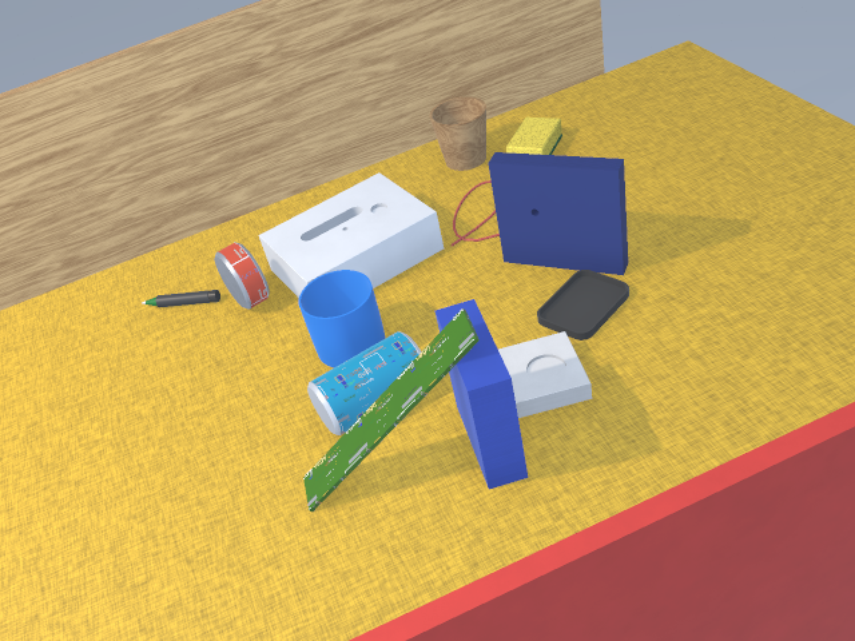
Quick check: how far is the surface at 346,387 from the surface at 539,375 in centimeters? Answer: About 20 cm.
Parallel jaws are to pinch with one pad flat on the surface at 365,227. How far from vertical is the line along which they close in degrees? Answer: About 0 deg.
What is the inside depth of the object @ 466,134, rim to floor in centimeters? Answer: About 8 cm.
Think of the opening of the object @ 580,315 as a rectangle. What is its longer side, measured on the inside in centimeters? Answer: About 10 cm.
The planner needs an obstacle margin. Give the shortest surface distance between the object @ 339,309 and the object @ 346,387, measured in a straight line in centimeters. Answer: About 3 cm.
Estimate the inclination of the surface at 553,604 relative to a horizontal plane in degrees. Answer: About 90 deg.
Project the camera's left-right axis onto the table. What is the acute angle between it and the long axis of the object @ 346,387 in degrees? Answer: About 33 deg.
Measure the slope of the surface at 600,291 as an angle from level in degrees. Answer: About 0 deg.
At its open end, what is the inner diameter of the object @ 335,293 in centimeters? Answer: About 8 cm.
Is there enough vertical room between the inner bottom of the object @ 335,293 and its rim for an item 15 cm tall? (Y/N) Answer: N.
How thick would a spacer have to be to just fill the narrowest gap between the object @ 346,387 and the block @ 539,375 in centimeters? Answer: About 6 cm.
